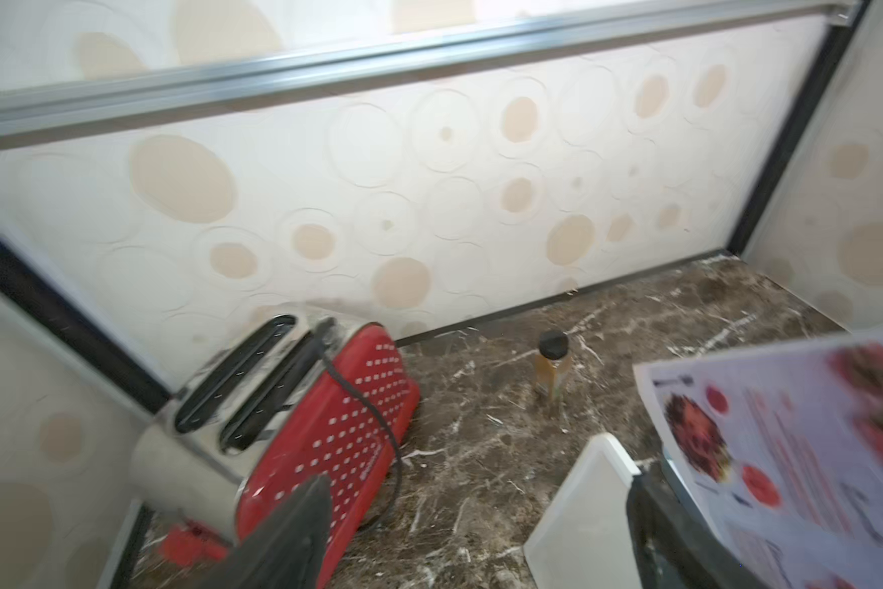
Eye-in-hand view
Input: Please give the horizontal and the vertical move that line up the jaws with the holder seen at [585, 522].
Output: 9.0 cm right / 19.9 cm down
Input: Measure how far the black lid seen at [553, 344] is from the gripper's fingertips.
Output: 38.9 cm
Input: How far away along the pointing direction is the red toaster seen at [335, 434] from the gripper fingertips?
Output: 19.4 cm
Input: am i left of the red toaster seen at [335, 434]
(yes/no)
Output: no
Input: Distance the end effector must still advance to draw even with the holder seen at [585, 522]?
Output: 11.5 cm
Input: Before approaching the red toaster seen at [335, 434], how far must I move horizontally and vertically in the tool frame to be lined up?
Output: 15.0 cm left / 18.7 cm down
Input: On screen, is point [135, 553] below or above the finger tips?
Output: below
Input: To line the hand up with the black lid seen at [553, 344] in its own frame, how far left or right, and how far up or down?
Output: 10.4 cm right / 17.5 cm down
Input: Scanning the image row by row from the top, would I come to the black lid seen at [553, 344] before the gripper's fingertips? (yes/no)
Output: yes
